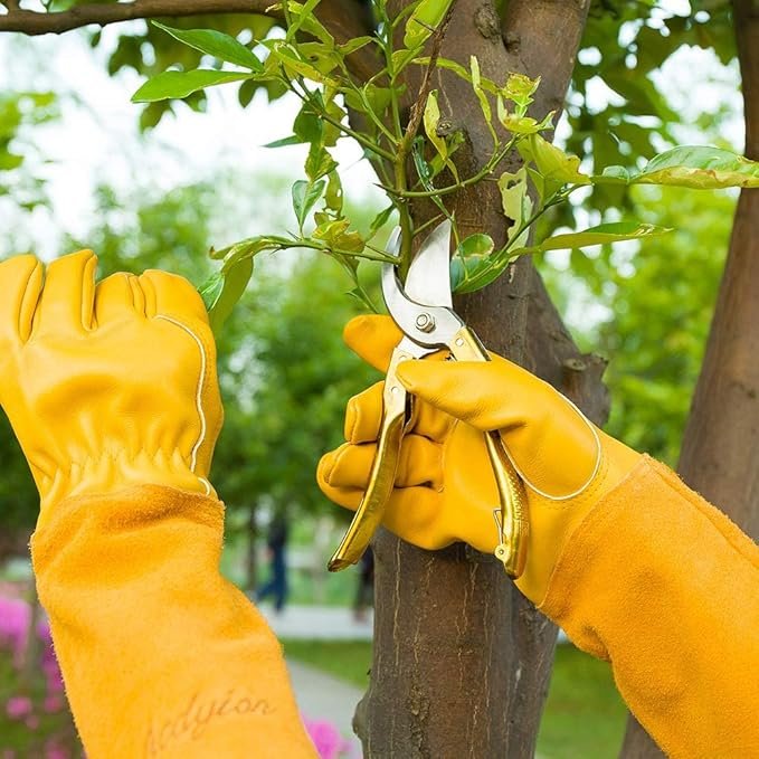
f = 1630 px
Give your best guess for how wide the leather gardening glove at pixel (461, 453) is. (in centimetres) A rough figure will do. 15
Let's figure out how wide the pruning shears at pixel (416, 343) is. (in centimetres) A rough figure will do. 7
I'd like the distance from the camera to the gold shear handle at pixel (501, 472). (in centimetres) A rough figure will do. 90
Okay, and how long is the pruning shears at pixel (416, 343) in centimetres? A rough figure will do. 20
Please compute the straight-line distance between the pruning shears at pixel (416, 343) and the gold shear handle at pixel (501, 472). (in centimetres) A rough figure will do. 10
